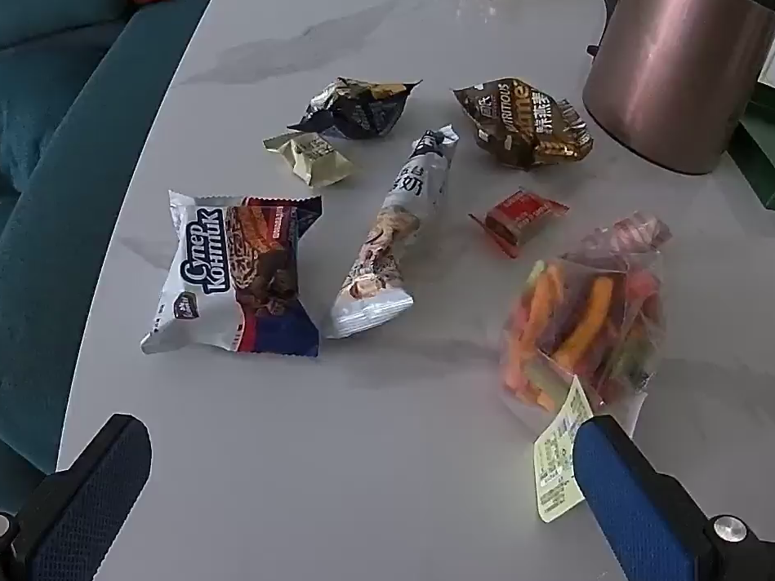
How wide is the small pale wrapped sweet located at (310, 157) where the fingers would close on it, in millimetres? 30 millimetres
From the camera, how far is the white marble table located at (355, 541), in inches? 7.0 inches
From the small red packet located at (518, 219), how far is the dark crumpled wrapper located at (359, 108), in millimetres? 120 millimetres
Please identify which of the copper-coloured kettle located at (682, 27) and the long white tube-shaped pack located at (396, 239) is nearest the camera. The long white tube-shaped pack
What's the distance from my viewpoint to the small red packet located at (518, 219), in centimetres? 27.2 centimetres
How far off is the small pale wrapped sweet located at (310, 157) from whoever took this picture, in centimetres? 29.0 centimetres
